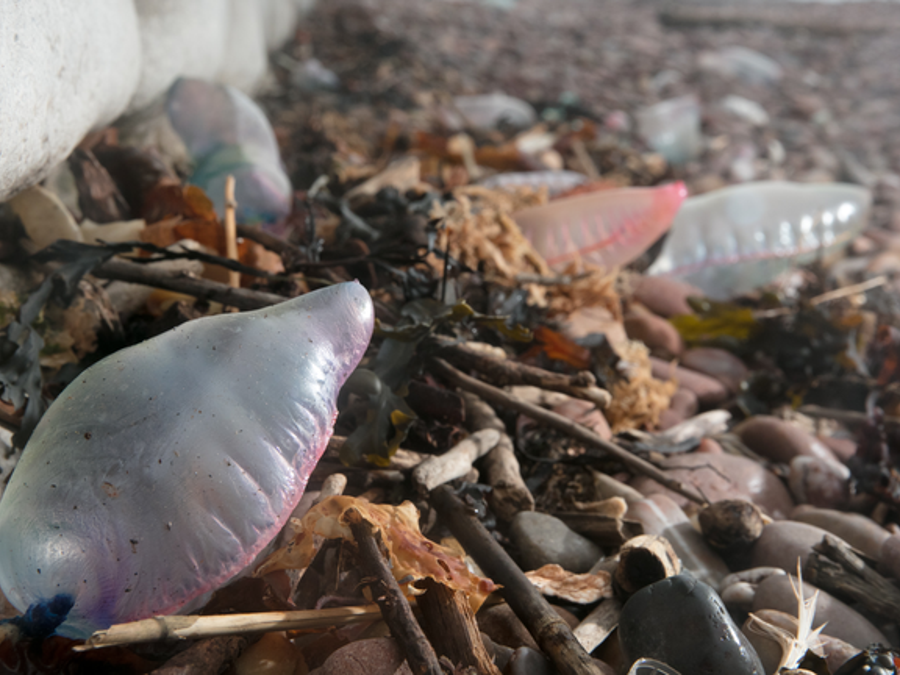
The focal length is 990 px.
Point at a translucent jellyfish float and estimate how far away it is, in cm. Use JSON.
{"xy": [177, 461], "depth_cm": 28.5}
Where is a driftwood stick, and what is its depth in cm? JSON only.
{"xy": [224, 627], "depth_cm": 29.7}
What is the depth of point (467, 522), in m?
0.367
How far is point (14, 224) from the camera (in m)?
0.425
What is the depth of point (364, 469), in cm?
36.8
